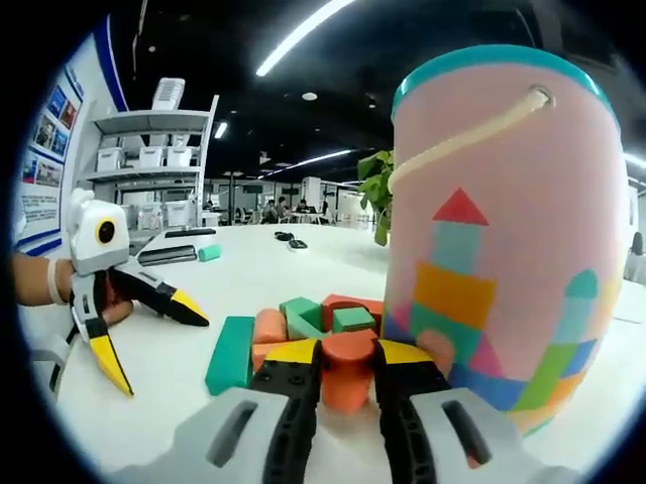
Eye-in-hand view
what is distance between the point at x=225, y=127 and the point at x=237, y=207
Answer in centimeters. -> Straight line: 259.8 cm.
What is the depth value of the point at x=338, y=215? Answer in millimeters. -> Maybe 5661 mm.
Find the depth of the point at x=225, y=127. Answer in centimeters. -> About 333.9 cm.
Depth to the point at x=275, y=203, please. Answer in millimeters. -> 5628 mm or so.
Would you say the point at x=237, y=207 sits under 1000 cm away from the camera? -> yes
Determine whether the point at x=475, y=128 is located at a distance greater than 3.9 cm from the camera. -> yes
